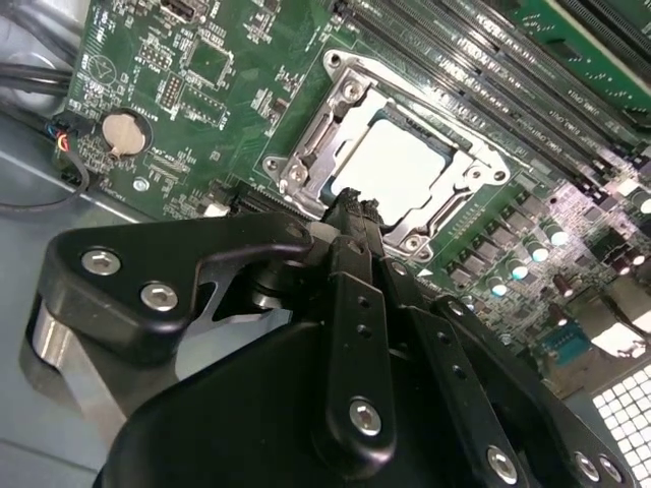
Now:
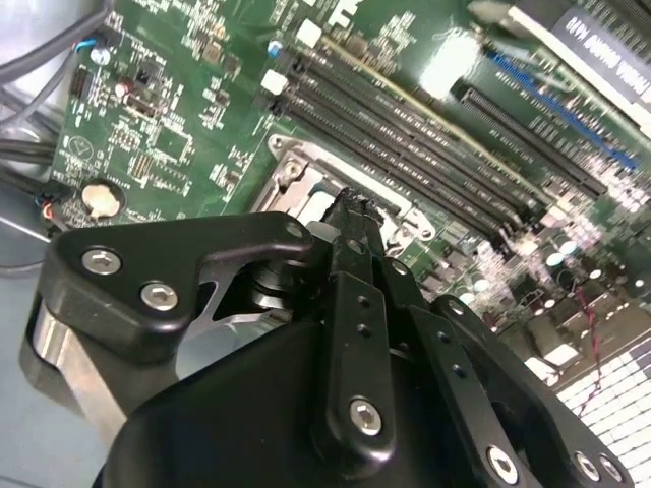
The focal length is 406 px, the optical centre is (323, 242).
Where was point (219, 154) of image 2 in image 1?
[264, 75]
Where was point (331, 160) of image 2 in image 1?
[396, 81]
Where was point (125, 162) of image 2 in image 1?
[153, 87]
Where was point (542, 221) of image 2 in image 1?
[645, 154]
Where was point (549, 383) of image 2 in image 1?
[635, 354]
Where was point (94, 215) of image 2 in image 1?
[115, 152]
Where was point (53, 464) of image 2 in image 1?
[70, 429]
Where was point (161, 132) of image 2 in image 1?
[197, 48]
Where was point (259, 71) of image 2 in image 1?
out of view
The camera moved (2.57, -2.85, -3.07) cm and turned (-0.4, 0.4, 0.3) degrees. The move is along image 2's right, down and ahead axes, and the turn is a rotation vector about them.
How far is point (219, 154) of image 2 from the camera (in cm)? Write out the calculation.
Same point in image 1: (264, 75)
Lens distortion: small
Corrected for the turn = (264, 75) rotated by (0.4, -0.4, -0.3) degrees = (260, 72)
Parallax in y = 72 - 154 = -82 px
Pixels from centre = 72 - 242 = -170 px
Depth = (focal length × move down - pixels from centre × move ahead) / parallax = (406 × (-2.85) - (-170) × (-3.07)) / (-82) = (-1157.1 - 521.9) / (-82) = -1679 / (-82) = 20.5 cm
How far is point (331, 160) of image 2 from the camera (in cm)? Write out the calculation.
Same point in image 1: (396, 81)
Lens distortion: small
Corrected for the turn = (396, 81) rotated by (0.4, -0.4, -0.3) degrees = (392, 78)
Parallax in y = 78 - 160 = -82 px
Pixels from centre = 78 - 242 = -164 px
Depth = (focal length × move down - pixels from centre × move ahead) / parallax = (406 × (-2.85) - (-164) × (-3.07)) / (-82) = (-1157.1 - 503.48) / (-82) = -1660.58 / (-82) = 20.3 cm
